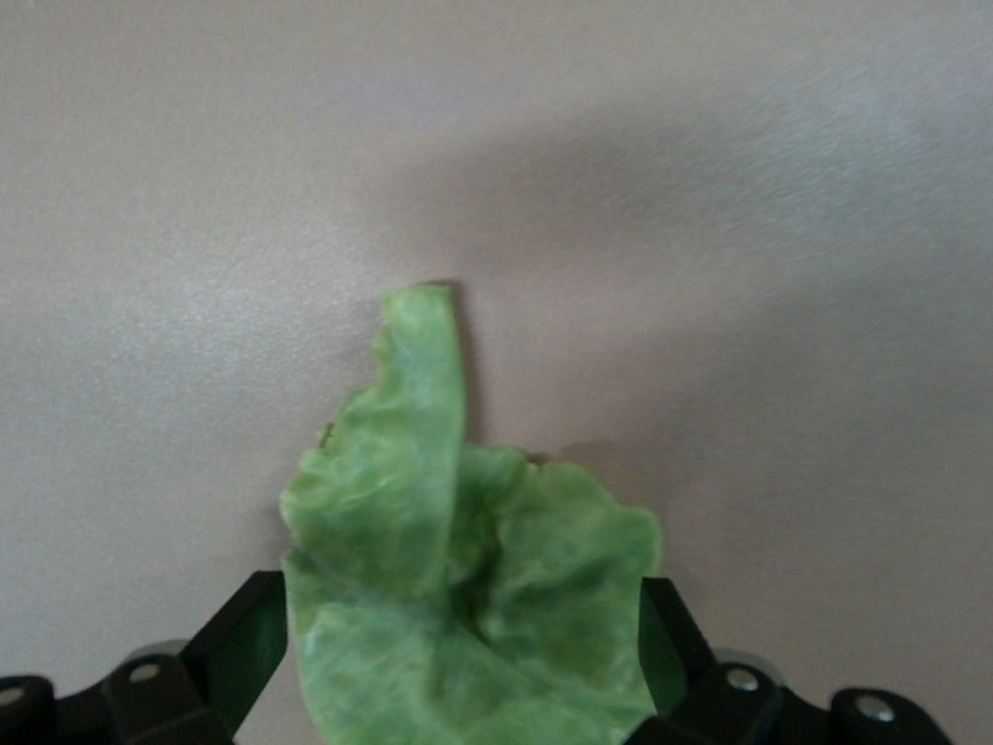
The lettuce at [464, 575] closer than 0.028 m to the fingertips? Yes
